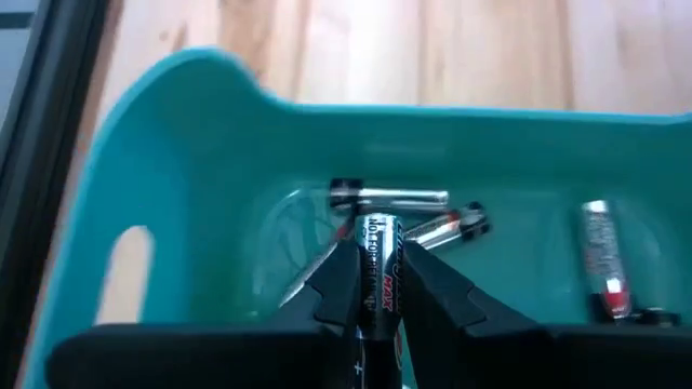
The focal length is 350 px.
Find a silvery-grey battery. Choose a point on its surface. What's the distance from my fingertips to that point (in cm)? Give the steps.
Where the fingertips would meet: at (381, 259), depth ≈ 11.0 cm
Silvery-grey battery: at (609, 286), depth ≈ 13.5 cm
Ahead = object depth - fingertip depth = 13.5 - 11.0 = 2.5 cm
Right of the fingertips ≈ 9.2 cm
Down from the fingertips ≈ 1.6 cm
Total distance = √(ahead² + right² + down²) = √(2.5² + 9.2² + 1.6²) = 9.7 cm
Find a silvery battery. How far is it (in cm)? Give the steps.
Location: (378, 231)
Edge pixels: (378, 213), (378, 339)
Size in the image = 339 - 213 = 126 px
Actual size ≈ 3.2 cm
Distance = focal length · actual size / size in the image = 350 · 3.2 / 126 = 8.9 cm
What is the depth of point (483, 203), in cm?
14.7
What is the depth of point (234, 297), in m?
0.141
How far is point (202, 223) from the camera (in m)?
0.127
